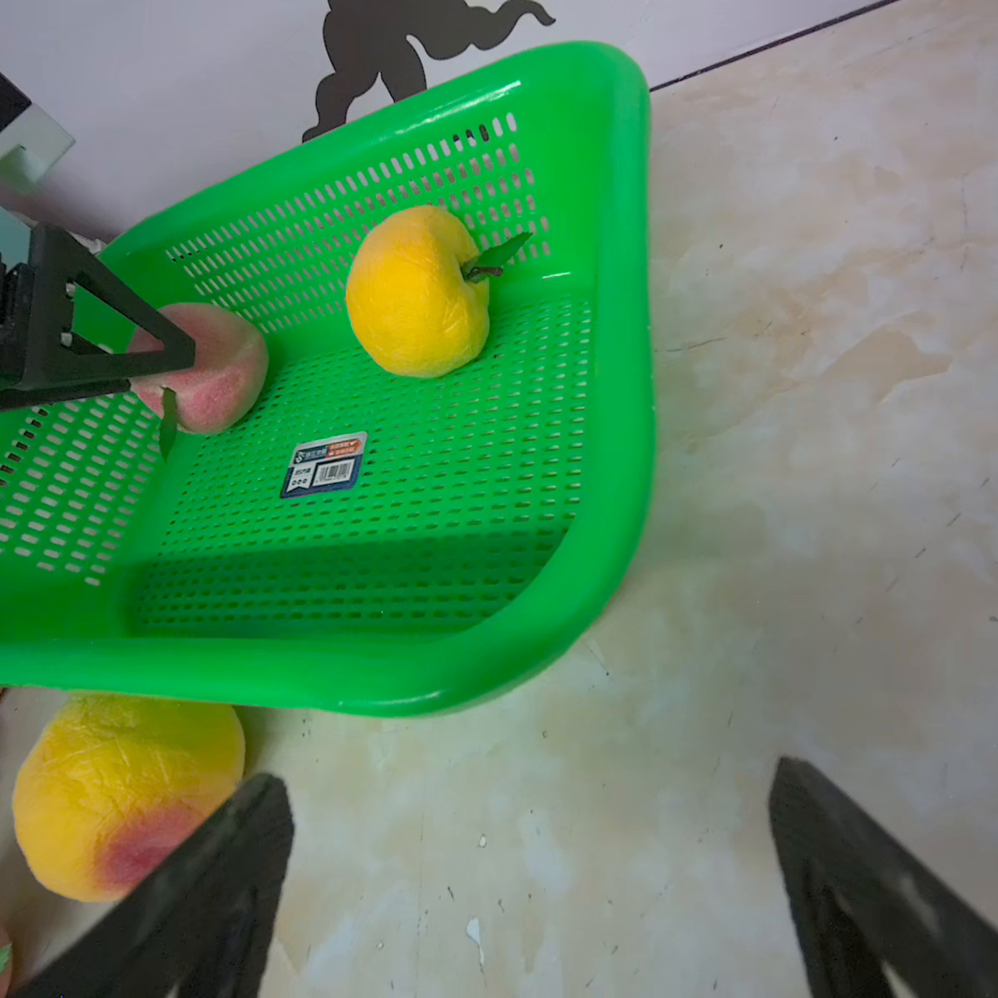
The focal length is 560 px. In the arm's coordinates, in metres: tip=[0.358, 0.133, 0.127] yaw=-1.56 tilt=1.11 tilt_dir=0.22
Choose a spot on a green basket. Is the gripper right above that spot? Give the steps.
Green basket: at (90, 566)
Spot straight below the gripper: (668, 847)
Gap right in the picture: about -0.314 m
Gap up in the picture: about 0.133 m
Picture right, in the arm's axes = (cos(yaw), sin(yaw)) = (cos(-1.56), sin(-1.56)) = (0.011, -1.000)
Picture up, in the arm's axes = (-sin(yaw), cos(yaw)) = (1.000, 0.011)
Move = gap right * picture right + gap up * picture up = -0.314 * (0.011, -1.000) + 0.133 * (1.000, 0.011) = (0.130, 0.315) m
Target = tip + move = (0.358, 0.133) + (0.130, 0.315) = (0.488, 0.448) m
Length of the move = sqrt(0.130^2 + 0.315^2) = 0.341 m
Lined up (within 0.02 m)? 0.341 >= 0.02, so no
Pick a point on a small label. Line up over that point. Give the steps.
Small label: at (328, 462)
Spot straight below the gripper: (668, 847)
Gap right in the picture: about -0.170 m
Gap up in the picture: about 0.179 m
Picture right, in the arm's axes = (cos(yaw), sin(yaw)) = (cos(-1.56), sin(-1.56)) = (0.011, -1.000)
Picture up, in the arm's axes = (-sin(yaw), cos(yaw)) = (1.000, 0.011)
Move = gap right * picture right + gap up * picture up = -0.170 * (0.011, -1.000) + 0.179 * (1.000, 0.011) = (0.177, 0.172) m
Target = tip + move = (0.358, 0.133) + (0.177, 0.172) = (0.535, 0.305) m
Length of the move = sqrt(0.177^2 + 0.172^2) = 0.247 m
Lined up already (within 0.02 m)? 0.247 >= 0.02, so no
